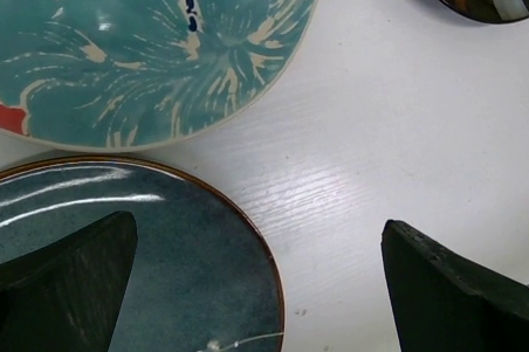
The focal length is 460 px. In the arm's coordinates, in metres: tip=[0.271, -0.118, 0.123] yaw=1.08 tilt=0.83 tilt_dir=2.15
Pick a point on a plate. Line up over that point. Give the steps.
Plate: at (76, 19)
Where the gripper would land: (180, 180)
Error right in the image ≈ -0.043 m
Error up in the image ≈ 0.076 m
Image right, in the arm's axes = (cos(yaw), sin(yaw)) = (cos(1.08), sin(1.08)) = (0.471, 0.882)
Image up, in the arm's axes = (-sin(yaw), cos(yaw)) = (-0.882, 0.471)
Move = error right * image right + error up * image up = -0.043 * (0.471, 0.882) + 0.076 * (-0.882, 0.471) = (-0.087, -0.002) m
Goal = tip + move = (0.271, -0.118) + (-0.087, -0.002) = (0.184, -0.120) m
Length of the move = sqrt((-0.087)^2 + (-0.002)^2) = 0.087 m
Already lined up (within 0.02 m)? 0.087 >= 0.02, so no
